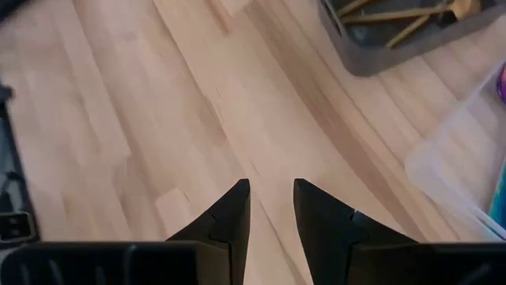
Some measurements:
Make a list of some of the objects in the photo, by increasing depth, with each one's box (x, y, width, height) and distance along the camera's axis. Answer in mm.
- teal object: [489, 164, 17, 65]; 258 mm
- purple round object: [497, 65, 9, 38]; 263 mm
- black plastic part: [317, 0, 189, 76]; 274 mm
- clear plastic container: [406, 67, 100, 173]; 277 mm
- wooden spoon: [385, 0, 62, 48]; 312 mm

